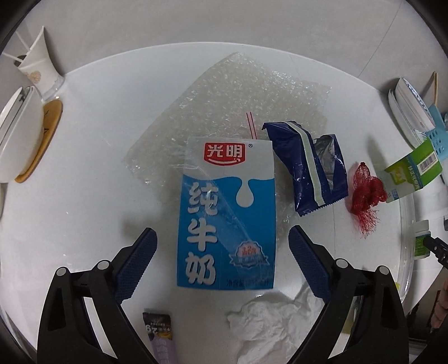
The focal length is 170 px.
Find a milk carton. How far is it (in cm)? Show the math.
Position in the image: (226, 240)
Edges: (180, 212), (275, 216)
Span in the image = sqrt((275 - 180)^2 + (216 - 212)^2) = 95 px
Physical span: about 6.2 cm
Distance from the camera = focal length * physical span / span in the image = 170 * 6.2 / 95 = 11.1 cm
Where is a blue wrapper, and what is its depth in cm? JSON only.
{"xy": [315, 163], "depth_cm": 13.6}
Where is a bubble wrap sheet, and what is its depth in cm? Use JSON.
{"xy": [237, 86], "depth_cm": 20.5}
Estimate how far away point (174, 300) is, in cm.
12.5
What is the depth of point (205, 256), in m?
0.10
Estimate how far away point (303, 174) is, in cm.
13.5
